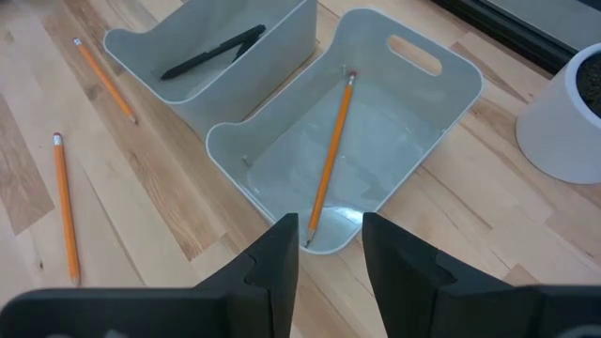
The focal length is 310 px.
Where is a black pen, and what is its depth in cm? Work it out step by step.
Position in the image: (251, 34)
Edge pixels: (163, 79), (265, 28)
Size in the image = √((265 − 163)² + (79 − 28)²) = 114 px
Real size ≈ 13.8 cm
Depth = focal length × real size ÷ size in the image = 310 × 13.8 ÷ 114 = 37.5 cm
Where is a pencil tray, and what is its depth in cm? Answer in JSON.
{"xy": [213, 94], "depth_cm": 27.1}
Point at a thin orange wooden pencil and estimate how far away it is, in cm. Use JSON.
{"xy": [59, 149], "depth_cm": 34.8}
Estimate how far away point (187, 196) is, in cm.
31.1
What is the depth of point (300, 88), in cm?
29.4
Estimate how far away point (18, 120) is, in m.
0.378
